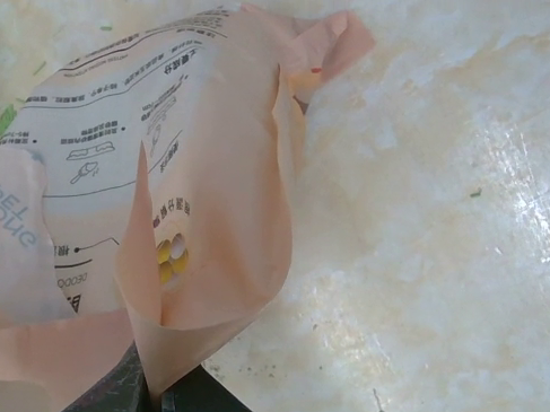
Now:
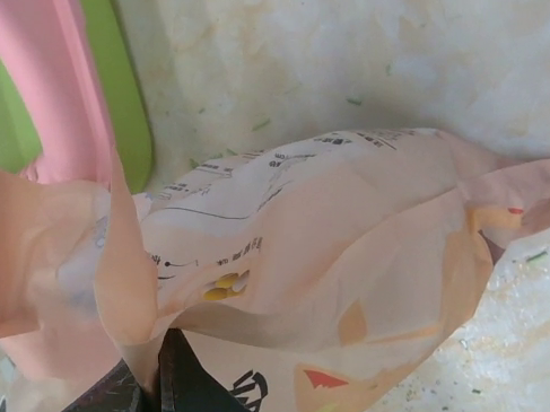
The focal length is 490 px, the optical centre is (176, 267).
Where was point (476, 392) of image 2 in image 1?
hidden
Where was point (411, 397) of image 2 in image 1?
hidden
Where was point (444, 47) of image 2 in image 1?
out of view
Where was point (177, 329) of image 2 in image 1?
moved
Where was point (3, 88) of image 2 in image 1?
out of view
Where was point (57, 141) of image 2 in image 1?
out of view
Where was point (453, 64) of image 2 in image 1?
out of view
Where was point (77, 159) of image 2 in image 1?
out of view
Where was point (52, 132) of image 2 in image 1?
out of view
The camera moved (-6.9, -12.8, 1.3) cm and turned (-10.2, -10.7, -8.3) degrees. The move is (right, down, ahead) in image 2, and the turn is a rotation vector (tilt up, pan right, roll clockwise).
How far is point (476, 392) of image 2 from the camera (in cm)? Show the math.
Same point in image 1: hidden, so can't triangulate
Depth by eye ~ 29.8 cm
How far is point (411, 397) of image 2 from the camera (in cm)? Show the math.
Same point in image 1: hidden, so can't triangulate
Depth by eye ~ 32.3 cm
